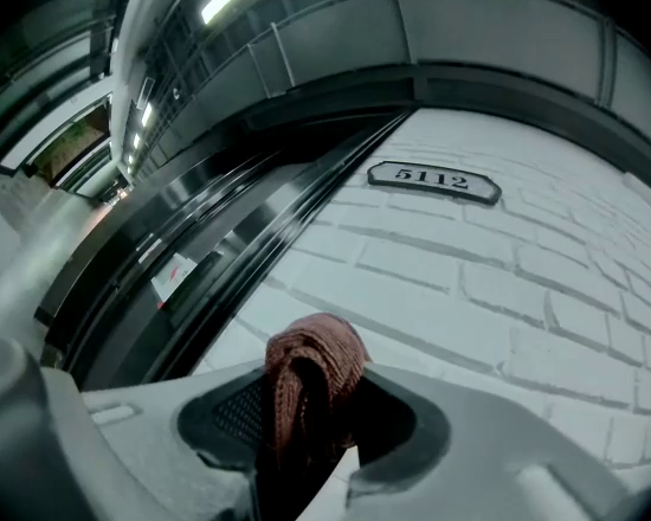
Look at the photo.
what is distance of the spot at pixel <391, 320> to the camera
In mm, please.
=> Approximately 170 mm.
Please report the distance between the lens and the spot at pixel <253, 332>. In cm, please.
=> Approximately 19 cm.
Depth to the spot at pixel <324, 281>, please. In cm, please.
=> Approximately 22 cm.
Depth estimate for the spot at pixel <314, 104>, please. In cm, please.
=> Approximately 149 cm.
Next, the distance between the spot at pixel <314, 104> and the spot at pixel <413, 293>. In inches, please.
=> Approximately 82 in.
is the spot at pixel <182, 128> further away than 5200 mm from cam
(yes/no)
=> No.
